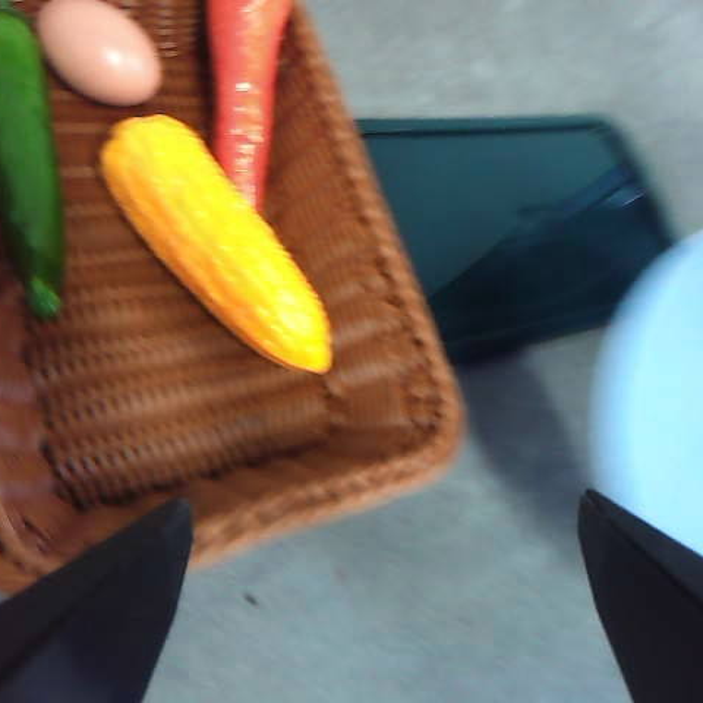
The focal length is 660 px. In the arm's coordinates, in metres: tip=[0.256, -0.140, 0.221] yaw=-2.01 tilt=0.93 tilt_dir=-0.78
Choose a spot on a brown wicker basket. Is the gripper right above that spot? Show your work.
Brown wicker basket: at (377, 381)
Going straight down, the gripper lands at: (199, 627)
Gap right in the picture ≈ 0.063 m
Gap up in the picture ≈ 0.109 m
Picture right, in the arm's axes = (cos(yaw), sin(yaw)) = (cos(-2.01), sin(-2.01)) = (-0.425, -0.905)
Picture up, in the arm's axes = (-sin(yaw), cos(yaw)) = (0.905, -0.425)
Move = gap right * picture right + gap up * picture up = 0.063 * (-0.425, -0.905) + 0.109 * (0.905, -0.425) = (0.072, -0.103) m
Target = tip + move = (0.256, -0.140) + (0.072, -0.103) = (0.328, -0.243) m
Length of the move = sqrt(0.072^2 + (-0.103)^2) = 0.126 m
Lined up (within 0.02 m)? 0.126 >= 0.02, so no
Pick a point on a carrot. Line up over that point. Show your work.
Carrot: at (242, 88)
Going straight down, the gripper lands at: (199, 627)
Gap right in the picture ≈ -0.022 m, ignoring height (the point only appears right of the landing spot because of the viewpoint)
Gap up in the picture ≈ 0.243 m
Picture right, in the arm's axes = (cos(yaw), sin(yaw)) = (cos(-2.01), sin(-2.01)) = (-0.425, -0.905)
Picture up, in the arm's axes = (-sin(yaw), cos(yaw)) = (0.905, -0.425)
Move = gap right * picture right + gap up * picture up = -0.022 * (-0.425, -0.905) + 0.243 * (0.905, -0.425) = (0.229, -0.083) m
Target = tip + move = (0.256, -0.140) + (0.229, -0.083) = (0.485, -0.223) m
Length of the move = sqrt(0.229^2 + (-0.083)^2) = 0.244 m
Lined up to begin with (within 0.02 m)? 0.244 >= 0.02, so no
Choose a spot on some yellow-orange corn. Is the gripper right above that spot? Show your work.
Yellow-orange corn: at (216, 242)
Going straight down, the gripper lands at: (199, 627)
Gap right in the picture ≈ -0.024 m, ignoring height (the point only appears right of the landing spot because of the viewpoint)
Gap up in the picture ≈ 0.149 m
Picture right, in the arm's axes = (cos(yaw), sin(yaw)) = (cos(-2.01), sin(-2.01)) = (-0.425, -0.905)
Picture up, in the arm's axes = (-sin(yaw), cos(yaw)) = (0.905, -0.425)
Move = gap right * picture right + gap up * picture up = -0.024 * (-0.425, -0.905) + 0.149 * (0.905, -0.425) = (0.145, -0.042) m
Target = tip + move = (0.256, -0.140) + (0.145, -0.042) = (0.401, -0.182) m
Length of the move = sqrt(0.145^2 + (-0.042)^2) = 0.151 m
Lined up (within 0.02 m)? 0.151 >= 0.02, so no
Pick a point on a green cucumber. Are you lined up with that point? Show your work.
Green cucumber: at (18, 147)
Going straight down, the gripper lands at: (199, 627)
Gap right in the picture ≈ -0.109 m
Gap up in the picture ≈ 0.183 m
Picture right, in the arm's axes = (cos(yaw), sin(yaw)) = (cos(-2.01), sin(-2.01)) = (-0.425, -0.905)
Picture up, in the arm's axes = (-sin(yaw), cos(yaw)) = (0.905, -0.425)
Move = gap right * picture right + gap up * picture up = -0.109 * (-0.425, -0.905) + 0.183 * (0.905, -0.425) = (0.212, 0.021) m
Target = tip + move = (0.256, -0.140) + (0.212, 0.021) = (0.468, -0.119) m
Length of the move = sqrt(0.212^2 + 0.021^2) = 0.213 m
Lined up (within 0.02 m)? 0.213 >= 0.02, so no
